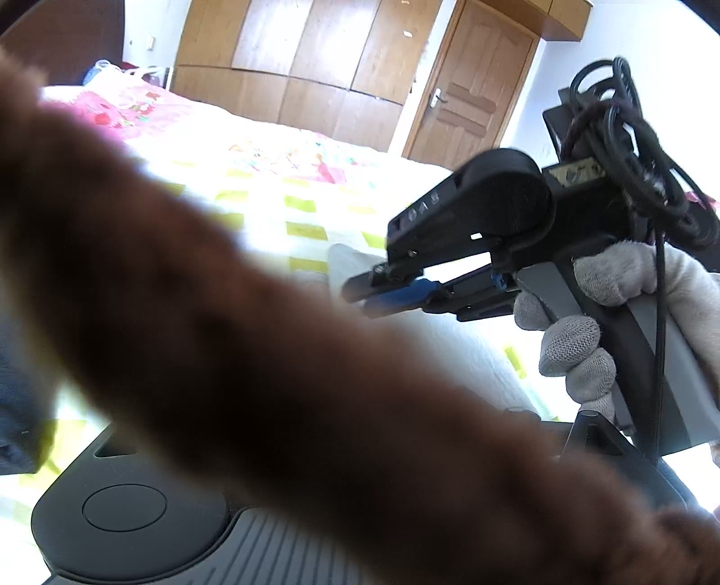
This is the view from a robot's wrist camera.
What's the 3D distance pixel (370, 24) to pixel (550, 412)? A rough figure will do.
The distance is about 2.5 metres.

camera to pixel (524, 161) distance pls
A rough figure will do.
Close to 0.1 metres.

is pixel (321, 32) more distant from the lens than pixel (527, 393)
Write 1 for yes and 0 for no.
1

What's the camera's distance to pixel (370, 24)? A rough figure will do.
Its depth is about 1.7 metres.

